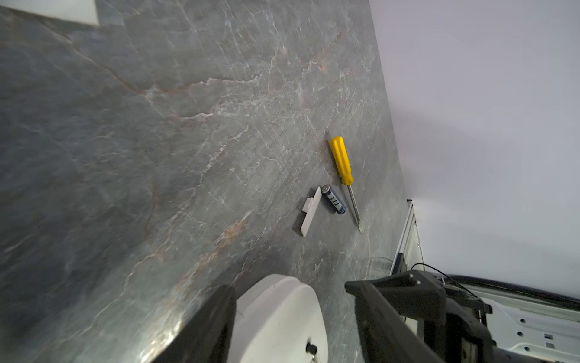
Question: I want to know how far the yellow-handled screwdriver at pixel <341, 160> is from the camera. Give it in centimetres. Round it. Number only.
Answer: 27

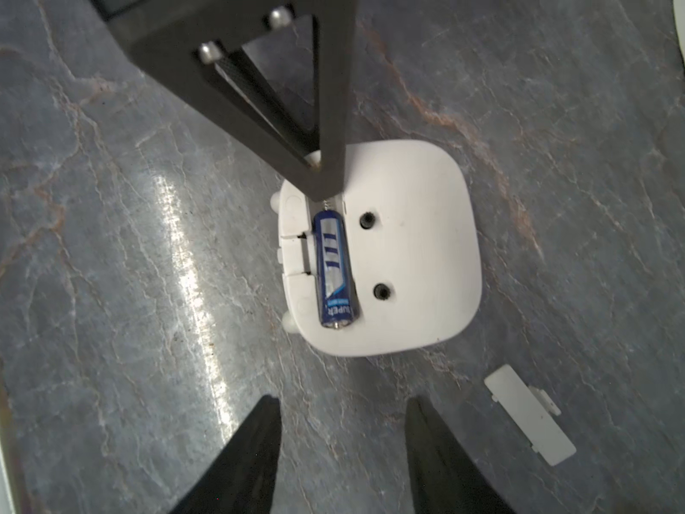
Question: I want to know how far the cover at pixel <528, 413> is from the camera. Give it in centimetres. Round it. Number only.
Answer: 17

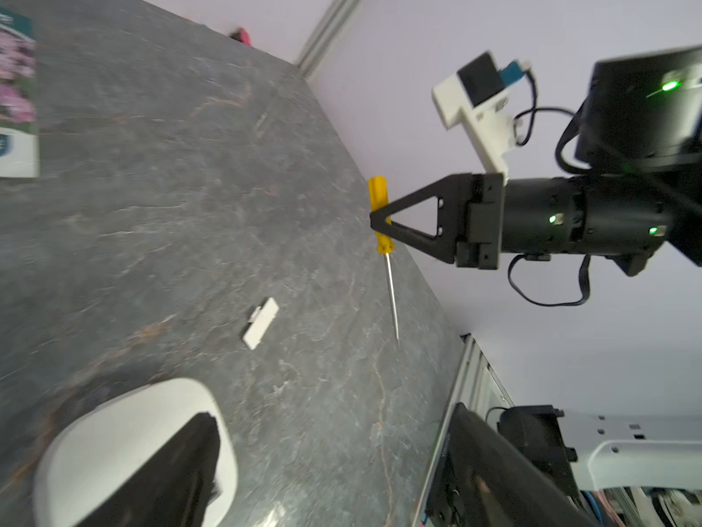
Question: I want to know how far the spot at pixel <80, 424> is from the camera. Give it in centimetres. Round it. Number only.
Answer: 15

